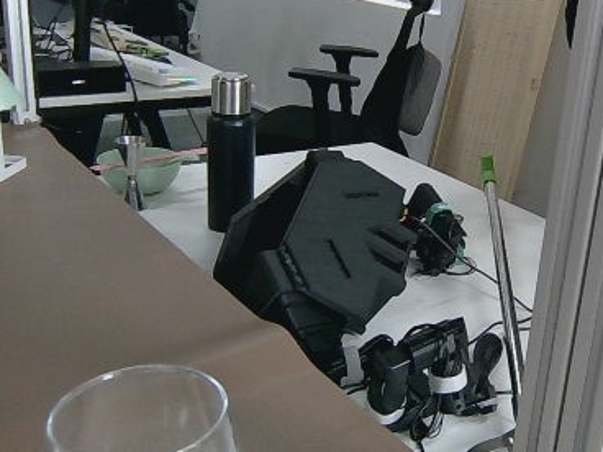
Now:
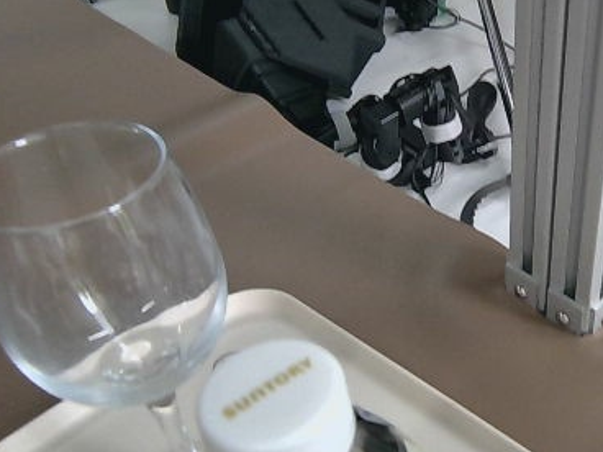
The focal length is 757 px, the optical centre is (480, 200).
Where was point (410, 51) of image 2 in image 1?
[425, 294]
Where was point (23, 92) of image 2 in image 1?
[65, 292]
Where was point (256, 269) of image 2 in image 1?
out of view
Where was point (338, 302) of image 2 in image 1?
out of view
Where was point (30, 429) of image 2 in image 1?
out of view
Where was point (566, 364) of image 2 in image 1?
out of view
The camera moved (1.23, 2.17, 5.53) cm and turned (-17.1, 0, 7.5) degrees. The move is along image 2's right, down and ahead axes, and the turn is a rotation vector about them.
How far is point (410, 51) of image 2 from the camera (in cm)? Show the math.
Match in image 1: (425, 294)
Lens distortion: small
With the camera's turn undone = (425, 294) rotated by (17.1, 0, -7.5) degrees = (423, 73)
Parallax in y = 73 − 51 = 22 px
Pixels from centre = 73 − 200 = -127 px
Depth = (focal length × move down − pixels from centre × move ahead) / parallax = (757 × 2.17 − (-127) × 5.53) / 22 = (1642.69 − (-702.31)) / 22 = 2345 / 22 = 106.6 cm
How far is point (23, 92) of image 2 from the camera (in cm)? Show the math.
Match in image 1: (65, 292)
Lens distortion: small
With the camera's turn undone = (65, 292) rotated by (17.1, 0, -7.5) degrees = (67, 119)
Parallax in x = 67 − 23 = 44 px
Pixels from centre = 67 − 480 = -413 px
Depth = (focal length × move right − pixels from centre × move ahead) / parallax = (757 × 1.23 − (-413) × 5.53) / 44 = (931.11 − (-2283.89)) / 44 = 3215 / 44 = 73.1 cm
